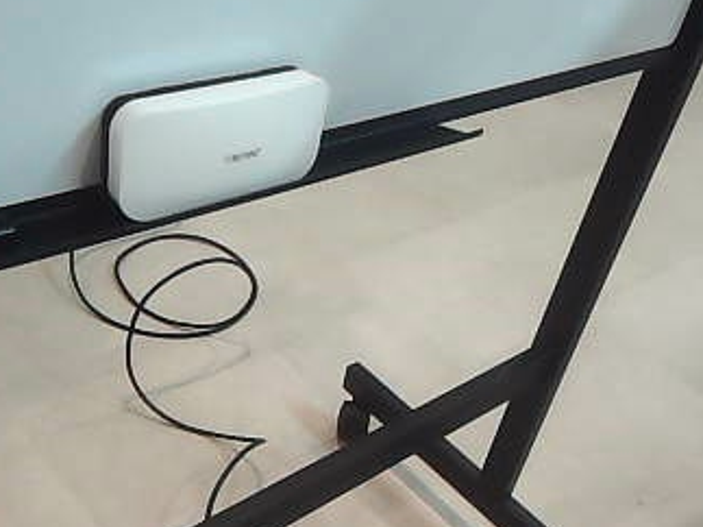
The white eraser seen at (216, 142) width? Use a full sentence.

The width of the white eraser seen at (216, 142) is 0.062 metres.

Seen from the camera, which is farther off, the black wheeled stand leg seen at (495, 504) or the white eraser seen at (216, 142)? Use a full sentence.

Of the black wheeled stand leg seen at (495, 504) and the white eraser seen at (216, 142), the one with the larger depth is the black wheeled stand leg.

